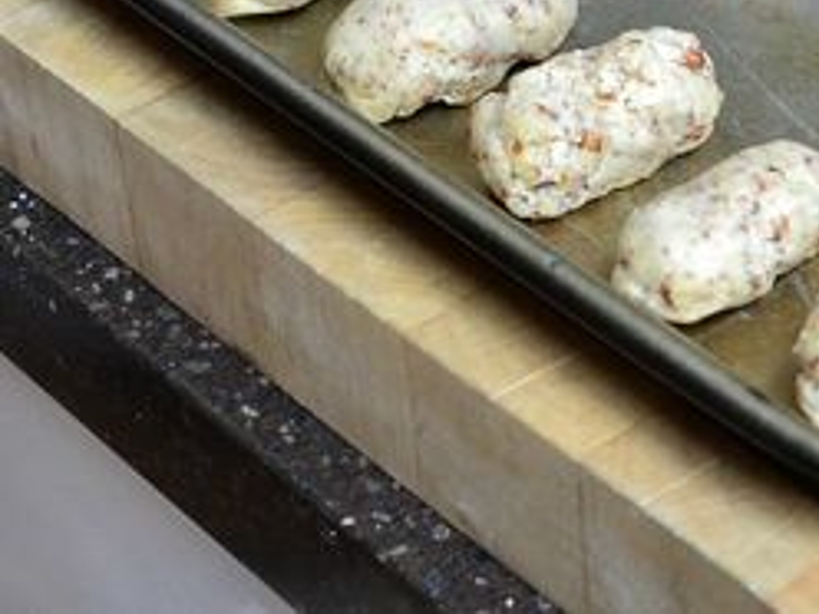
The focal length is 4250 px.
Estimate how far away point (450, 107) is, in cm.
100.4
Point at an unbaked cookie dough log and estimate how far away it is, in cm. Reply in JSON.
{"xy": [734, 232], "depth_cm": 92.3}
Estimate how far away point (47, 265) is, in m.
0.998
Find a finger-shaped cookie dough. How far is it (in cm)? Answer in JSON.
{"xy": [596, 120], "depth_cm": 95.9}
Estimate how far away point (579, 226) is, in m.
0.962
